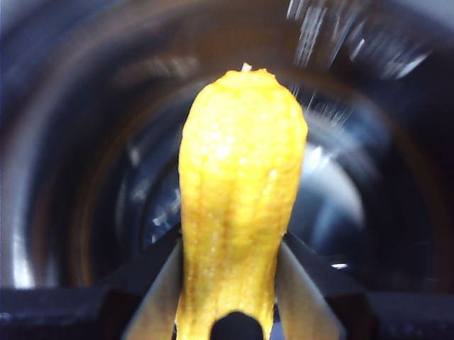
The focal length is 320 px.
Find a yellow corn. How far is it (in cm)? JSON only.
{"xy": [237, 198], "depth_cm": 9.3}
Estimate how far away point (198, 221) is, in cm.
9.8
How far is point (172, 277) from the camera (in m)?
0.086
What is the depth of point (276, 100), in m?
0.094
